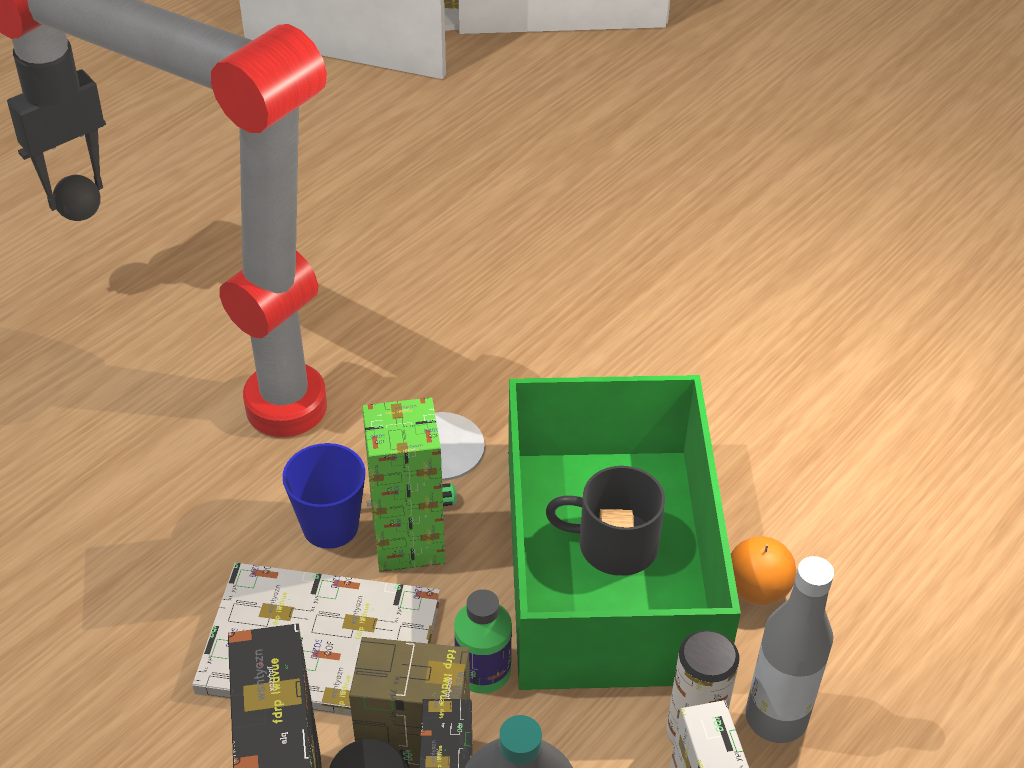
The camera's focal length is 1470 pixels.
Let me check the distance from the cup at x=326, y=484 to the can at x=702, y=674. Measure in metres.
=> 0.47
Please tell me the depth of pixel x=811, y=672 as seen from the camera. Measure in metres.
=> 1.29
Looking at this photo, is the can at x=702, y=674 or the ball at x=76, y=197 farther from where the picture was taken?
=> ball
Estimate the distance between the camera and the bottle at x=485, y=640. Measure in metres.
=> 1.35
